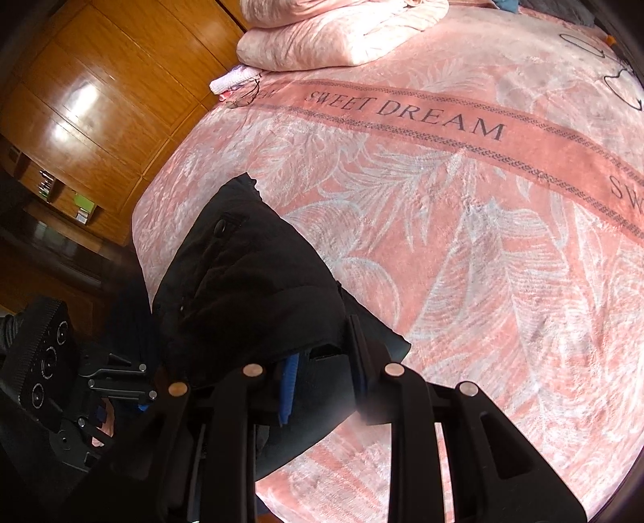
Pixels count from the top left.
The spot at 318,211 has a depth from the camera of 31 centimeters.
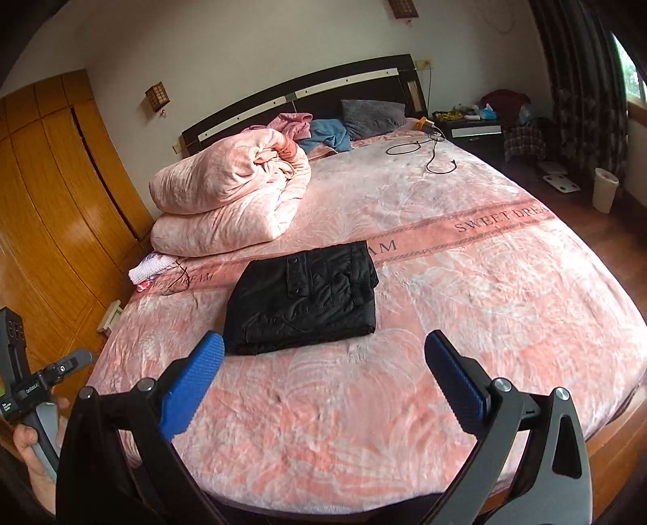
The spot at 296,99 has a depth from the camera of 154 centimeters.
